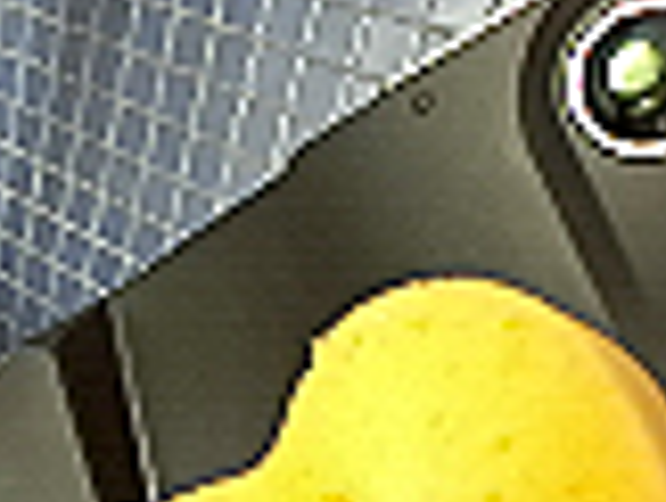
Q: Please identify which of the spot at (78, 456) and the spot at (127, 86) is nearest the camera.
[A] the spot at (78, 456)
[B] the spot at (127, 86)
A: A
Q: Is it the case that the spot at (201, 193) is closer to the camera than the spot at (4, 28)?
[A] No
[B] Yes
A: B
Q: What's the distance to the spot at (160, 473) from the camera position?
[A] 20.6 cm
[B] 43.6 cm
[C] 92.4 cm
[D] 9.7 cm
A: B
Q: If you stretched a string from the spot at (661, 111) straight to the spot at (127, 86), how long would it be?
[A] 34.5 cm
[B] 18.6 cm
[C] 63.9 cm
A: C
